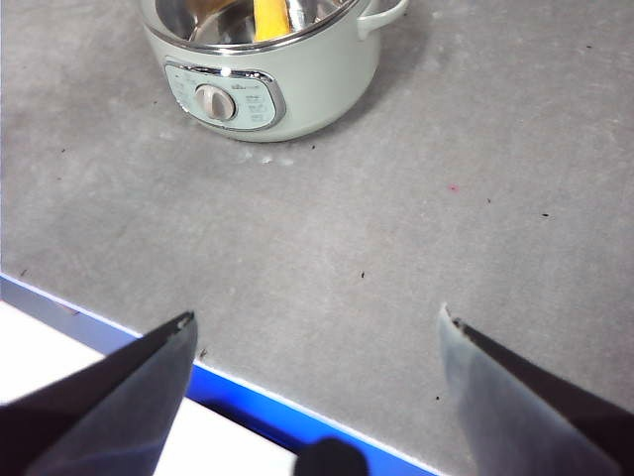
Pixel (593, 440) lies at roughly 7.0 cm from the camera.
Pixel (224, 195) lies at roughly 47.9 cm from the camera.
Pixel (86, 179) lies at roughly 50.7 cm from the camera.
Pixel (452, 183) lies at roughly 45.5 cm from the camera.
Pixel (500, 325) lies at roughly 38.3 cm from the camera.
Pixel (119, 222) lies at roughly 47.5 cm from the camera.
